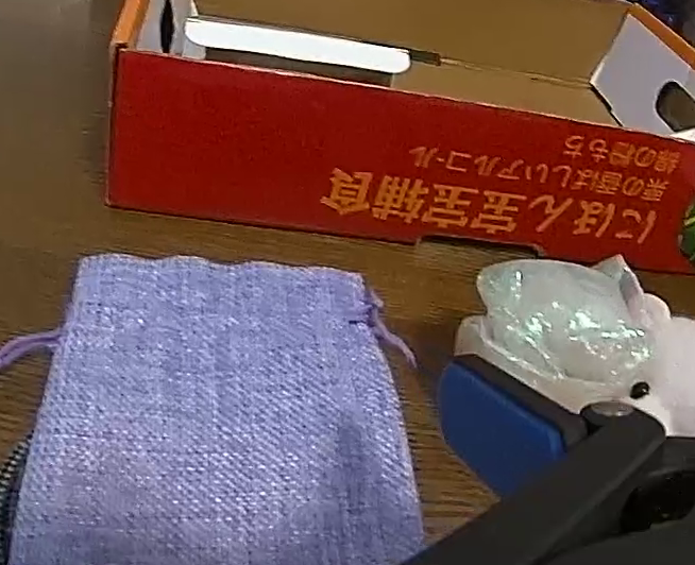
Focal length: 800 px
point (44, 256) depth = 28 centimetres
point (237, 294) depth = 23 centimetres
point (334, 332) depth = 23 centimetres
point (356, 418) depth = 20 centimetres
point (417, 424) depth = 25 centimetres
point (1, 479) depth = 20 centimetres
